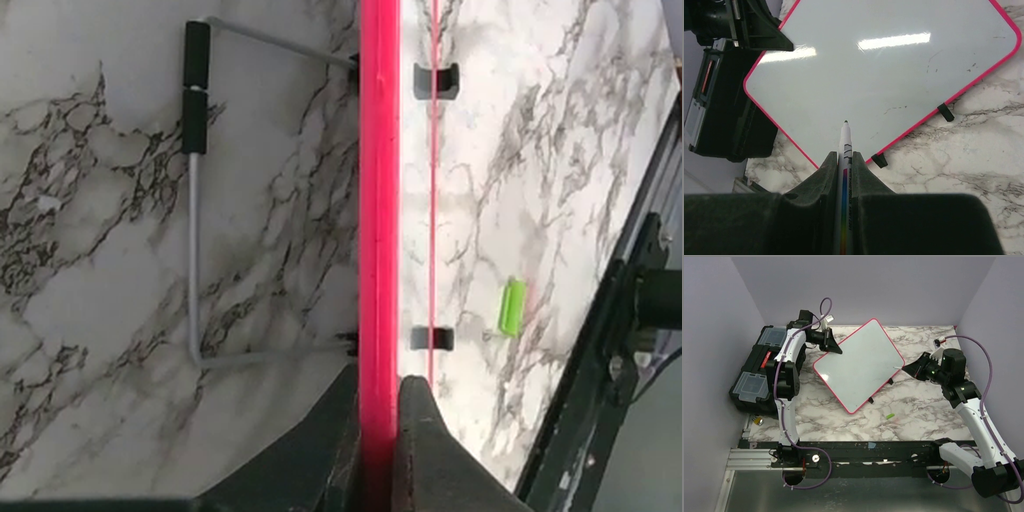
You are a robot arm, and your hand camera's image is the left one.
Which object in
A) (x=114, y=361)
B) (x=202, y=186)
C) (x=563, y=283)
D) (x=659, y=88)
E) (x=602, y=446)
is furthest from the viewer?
(x=659, y=88)

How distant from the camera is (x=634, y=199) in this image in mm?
695

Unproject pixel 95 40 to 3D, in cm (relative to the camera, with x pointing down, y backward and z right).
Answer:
(-8.1, -27.7, -9.3)

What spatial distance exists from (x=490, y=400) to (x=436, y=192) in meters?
0.166

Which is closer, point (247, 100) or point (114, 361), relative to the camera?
point (114, 361)

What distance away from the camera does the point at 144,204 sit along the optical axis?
29.2 centimetres

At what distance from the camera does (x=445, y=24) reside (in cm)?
44.4

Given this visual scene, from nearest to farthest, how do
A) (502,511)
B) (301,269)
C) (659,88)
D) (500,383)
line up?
(502,511) < (301,269) < (500,383) < (659,88)

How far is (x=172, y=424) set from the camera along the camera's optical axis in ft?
0.992

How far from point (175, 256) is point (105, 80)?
0.246 ft

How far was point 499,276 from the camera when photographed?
501 mm

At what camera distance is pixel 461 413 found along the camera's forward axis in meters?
0.468

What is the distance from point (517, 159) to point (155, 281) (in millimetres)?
316

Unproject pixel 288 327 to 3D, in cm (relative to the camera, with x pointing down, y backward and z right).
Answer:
(3.6, -35.0, -2.6)

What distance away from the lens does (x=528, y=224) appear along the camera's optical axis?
53.2 cm

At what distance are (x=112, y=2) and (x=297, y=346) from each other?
174mm

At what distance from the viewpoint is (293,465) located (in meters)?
0.089

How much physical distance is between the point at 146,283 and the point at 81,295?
2.8 cm

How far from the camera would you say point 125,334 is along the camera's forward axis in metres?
0.287

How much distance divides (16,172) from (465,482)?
0.736 ft

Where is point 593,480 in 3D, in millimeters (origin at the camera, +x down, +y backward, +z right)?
(218, -638, 247)

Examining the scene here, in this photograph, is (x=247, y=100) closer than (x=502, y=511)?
No

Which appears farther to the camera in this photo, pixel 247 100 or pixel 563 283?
pixel 563 283
